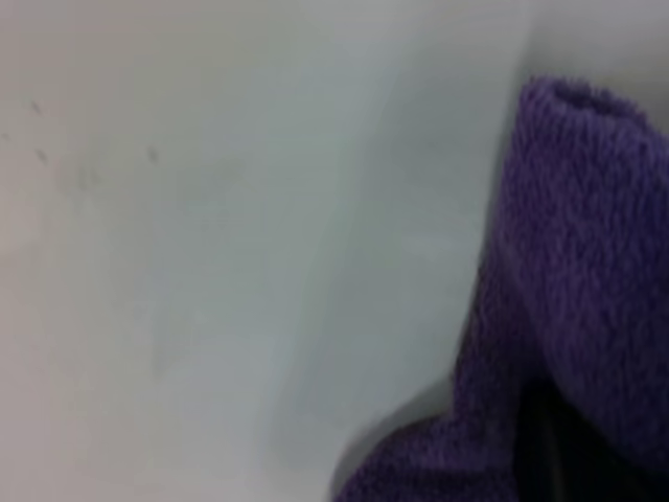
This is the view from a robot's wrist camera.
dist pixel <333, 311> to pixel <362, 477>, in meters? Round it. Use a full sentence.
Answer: The distance from pixel <333, 311> to pixel <362, 477> is 0.04m.
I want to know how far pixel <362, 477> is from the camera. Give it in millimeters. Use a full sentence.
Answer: The z-distance from the camera to pixel <362, 477> is 134mm.
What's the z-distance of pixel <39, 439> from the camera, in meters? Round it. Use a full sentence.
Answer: Pixel <39, 439> has a depth from the camera of 0.15m.
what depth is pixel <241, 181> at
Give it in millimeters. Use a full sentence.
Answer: From where the picture was taken, pixel <241, 181> is about 132mm away.
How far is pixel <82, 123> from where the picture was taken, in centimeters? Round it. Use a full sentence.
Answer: From the lens, pixel <82, 123> is about 14cm away.
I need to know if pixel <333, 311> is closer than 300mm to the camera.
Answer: Yes.
